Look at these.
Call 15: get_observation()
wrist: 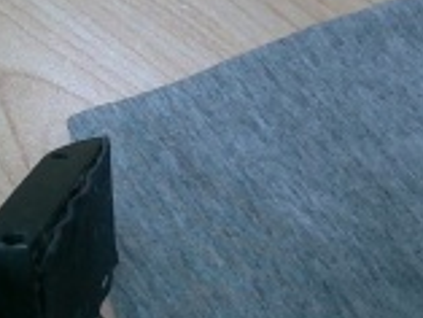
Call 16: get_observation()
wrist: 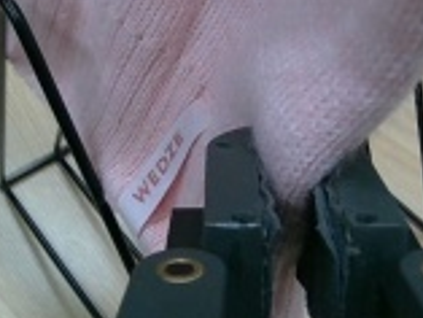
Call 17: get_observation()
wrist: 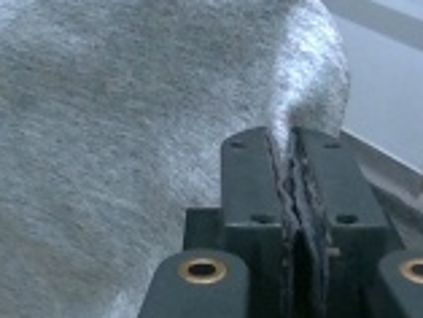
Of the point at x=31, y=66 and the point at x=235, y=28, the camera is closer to the point at x=235, y=28.
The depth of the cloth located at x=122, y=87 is 0.157 meters.
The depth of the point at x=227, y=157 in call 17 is 0.099 meters.
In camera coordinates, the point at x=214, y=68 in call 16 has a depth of 0.128 meters.
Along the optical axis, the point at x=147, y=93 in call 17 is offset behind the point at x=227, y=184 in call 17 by 0.064 meters.
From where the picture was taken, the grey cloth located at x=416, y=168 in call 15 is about 0.123 meters away.
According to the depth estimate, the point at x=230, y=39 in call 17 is 0.142 meters from the camera.
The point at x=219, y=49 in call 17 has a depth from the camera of 0.143 meters.
